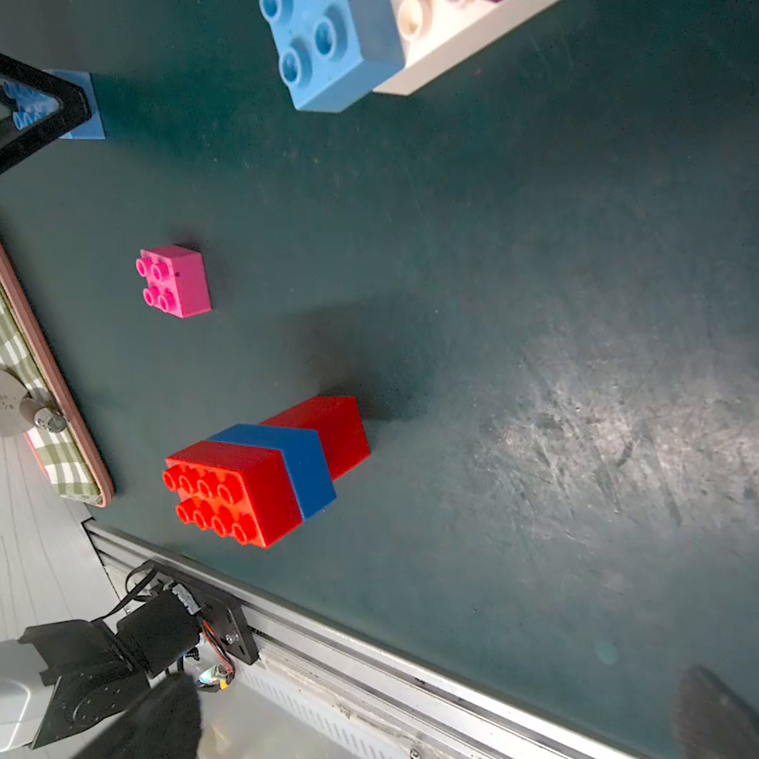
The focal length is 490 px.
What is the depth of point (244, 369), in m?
0.300
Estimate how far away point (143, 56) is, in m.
0.254
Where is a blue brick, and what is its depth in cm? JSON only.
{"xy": [334, 38], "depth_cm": 13.3}
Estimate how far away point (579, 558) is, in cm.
19.9
